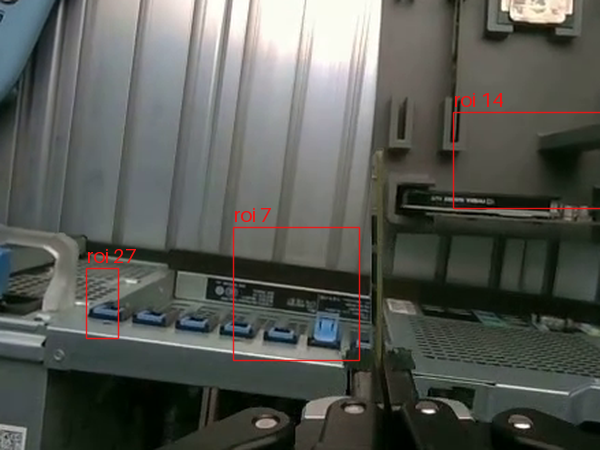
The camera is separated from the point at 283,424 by 10.1 centimetres.
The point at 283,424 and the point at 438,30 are 33.3 centimetres apart.
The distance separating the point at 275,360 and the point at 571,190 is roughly 25.7 centimetres.
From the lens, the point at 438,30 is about 36.7 centimetres away.
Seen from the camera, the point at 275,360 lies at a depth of 22.8 centimetres.
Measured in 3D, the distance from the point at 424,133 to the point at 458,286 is 11.2 centimetres.
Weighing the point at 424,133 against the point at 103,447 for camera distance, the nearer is the point at 103,447.
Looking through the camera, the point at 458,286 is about 37.9 centimetres away.
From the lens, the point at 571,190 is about 36.4 centimetres away.
